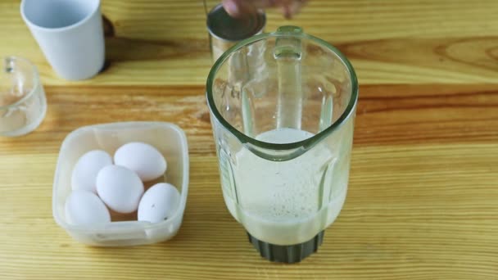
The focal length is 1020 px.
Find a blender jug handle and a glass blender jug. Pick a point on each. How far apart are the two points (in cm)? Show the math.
Blender jug handle: pixel (289, 76), depth ≈ 104.4 cm
Glass blender jug: pixel (283, 137), depth ≈ 104.4 cm
Gap across the image ≈ 6.3 cm
Depth gap = 104.4 - 104.4 = 0.0 cm
Distance = √(gap across the image² + depth gap²) = √(6.3² + 0.0²) = 6.3 cm
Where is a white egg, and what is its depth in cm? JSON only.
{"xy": [141, 160], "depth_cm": 112.0}
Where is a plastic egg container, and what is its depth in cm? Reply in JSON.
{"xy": [110, 145], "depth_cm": 116.8}
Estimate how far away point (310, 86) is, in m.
1.049
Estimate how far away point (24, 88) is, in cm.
125.5
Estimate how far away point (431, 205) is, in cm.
111.3
